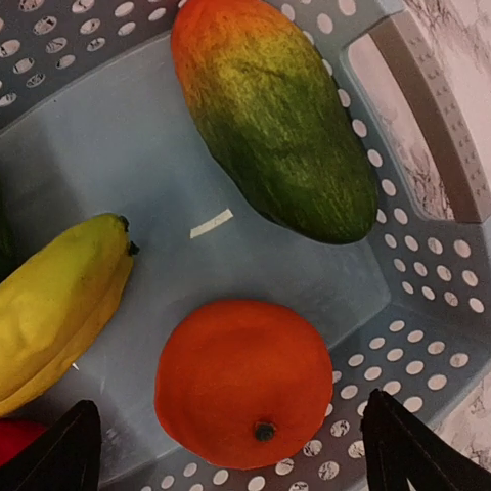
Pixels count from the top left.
Given the orange at (244, 388) and the basket at (62, 89), which one is farther from the end-effector's fingertips?
Answer: the basket
Moving left or right — which one takes the gripper toward the banana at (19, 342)?
Answer: left
Depth from the camera, the banana as reference: is the basket at (62, 89) farther or closer?
Answer: farther
To bring the banana over to the basket at (62, 89), does the robot need to move it down or up in the image?
Answer: up
